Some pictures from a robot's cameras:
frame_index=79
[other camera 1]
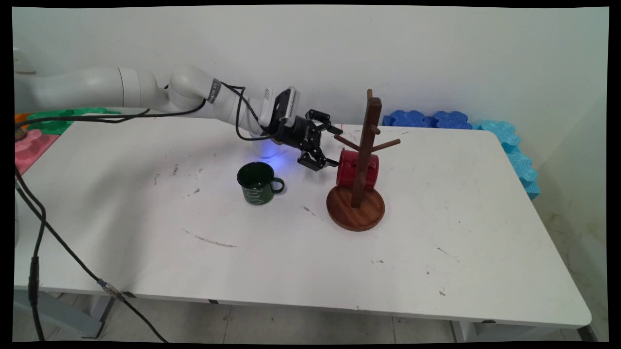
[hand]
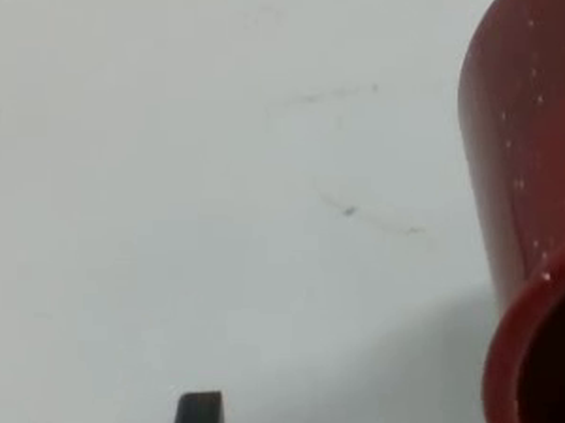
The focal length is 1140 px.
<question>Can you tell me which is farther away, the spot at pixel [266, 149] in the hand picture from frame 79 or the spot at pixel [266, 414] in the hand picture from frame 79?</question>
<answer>spot at pixel [266, 149] in the hand picture from frame 79</answer>
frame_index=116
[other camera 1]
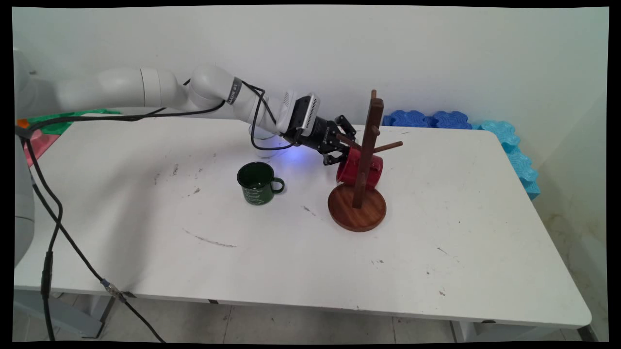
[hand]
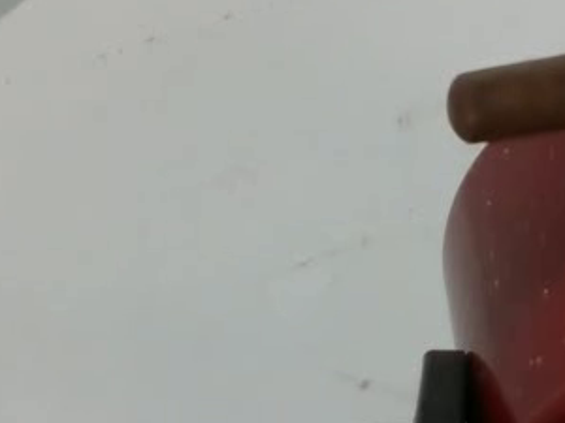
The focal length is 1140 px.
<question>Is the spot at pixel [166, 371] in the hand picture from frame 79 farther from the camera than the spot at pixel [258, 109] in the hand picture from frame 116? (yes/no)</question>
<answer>no</answer>
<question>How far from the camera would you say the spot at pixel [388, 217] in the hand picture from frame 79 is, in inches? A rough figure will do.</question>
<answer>14</answer>
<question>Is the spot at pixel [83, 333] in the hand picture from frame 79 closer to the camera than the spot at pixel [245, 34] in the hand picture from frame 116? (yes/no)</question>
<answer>yes</answer>
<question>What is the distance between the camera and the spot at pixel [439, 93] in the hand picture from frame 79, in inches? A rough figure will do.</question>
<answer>16</answer>
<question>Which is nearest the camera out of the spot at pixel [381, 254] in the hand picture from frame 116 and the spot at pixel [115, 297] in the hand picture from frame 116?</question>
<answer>spot at pixel [381, 254] in the hand picture from frame 116</answer>
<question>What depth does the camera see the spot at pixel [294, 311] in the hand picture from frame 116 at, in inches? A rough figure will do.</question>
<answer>15</answer>
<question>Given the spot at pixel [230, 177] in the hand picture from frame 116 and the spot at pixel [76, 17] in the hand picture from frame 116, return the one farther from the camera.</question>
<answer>spot at pixel [76, 17] in the hand picture from frame 116</answer>
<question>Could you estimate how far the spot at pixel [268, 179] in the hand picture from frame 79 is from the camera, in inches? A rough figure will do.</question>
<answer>16</answer>
